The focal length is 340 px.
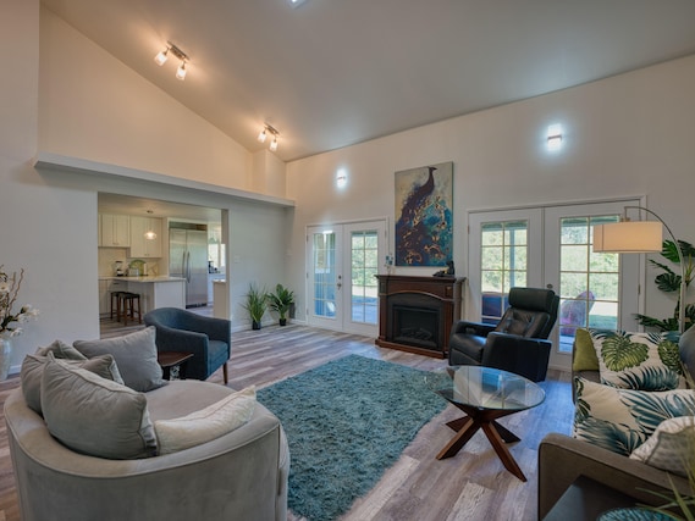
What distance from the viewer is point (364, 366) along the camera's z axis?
390cm

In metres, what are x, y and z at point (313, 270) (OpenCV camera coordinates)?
(-0.66, 0.18, 6.28)

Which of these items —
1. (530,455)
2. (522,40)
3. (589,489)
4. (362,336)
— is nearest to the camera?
(589,489)

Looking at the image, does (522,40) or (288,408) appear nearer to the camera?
(288,408)

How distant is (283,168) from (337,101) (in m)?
2.26

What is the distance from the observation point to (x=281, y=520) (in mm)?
1412

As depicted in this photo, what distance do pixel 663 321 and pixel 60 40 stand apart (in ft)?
25.0

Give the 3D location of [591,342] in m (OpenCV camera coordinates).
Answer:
(1.76, 0.59, 2.52)

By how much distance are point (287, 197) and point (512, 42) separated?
436 centimetres

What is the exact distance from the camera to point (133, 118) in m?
4.84

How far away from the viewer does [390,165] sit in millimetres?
5221

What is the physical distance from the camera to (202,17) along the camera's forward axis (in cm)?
372

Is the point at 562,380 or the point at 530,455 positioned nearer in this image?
the point at 530,455

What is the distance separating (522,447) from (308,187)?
16.7 ft

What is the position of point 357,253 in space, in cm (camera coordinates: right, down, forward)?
(15, -12, 567)

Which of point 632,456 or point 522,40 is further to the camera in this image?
point 522,40

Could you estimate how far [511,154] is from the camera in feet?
13.9

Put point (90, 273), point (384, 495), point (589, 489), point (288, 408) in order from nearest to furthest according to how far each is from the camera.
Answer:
1. point (589, 489)
2. point (384, 495)
3. point (288, 408)
4. point (90, 273)

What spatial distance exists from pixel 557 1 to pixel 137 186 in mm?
5084

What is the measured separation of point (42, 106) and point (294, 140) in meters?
3.40

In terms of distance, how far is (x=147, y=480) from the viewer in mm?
992

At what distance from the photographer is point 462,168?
4583 millimetres

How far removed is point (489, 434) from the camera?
2167 mm
